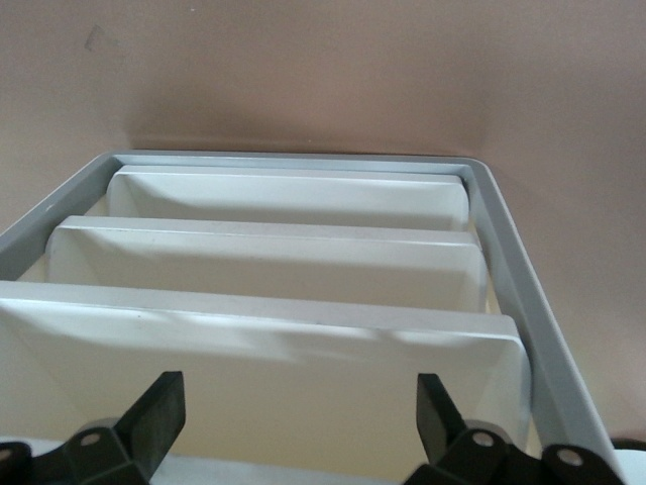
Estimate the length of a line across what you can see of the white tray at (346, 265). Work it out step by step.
Real size ≈ 25.3 cm
Edge pixels: (49, 244), (486, 273)
Apparent size = √((486 - 49)² + (273 - 244)²) = 438 px
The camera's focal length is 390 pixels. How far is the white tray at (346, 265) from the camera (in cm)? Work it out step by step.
Depth = focal length × real size / apparent size = 390 × 25.3 / 438 = 22.5 cm
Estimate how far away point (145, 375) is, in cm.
20.7
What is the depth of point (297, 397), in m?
0.20
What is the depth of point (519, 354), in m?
0.15
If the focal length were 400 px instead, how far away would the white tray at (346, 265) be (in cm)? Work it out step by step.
Depth = focal length × real size / apparent size = 400 × 25.3 / 438 = 23.1 cm
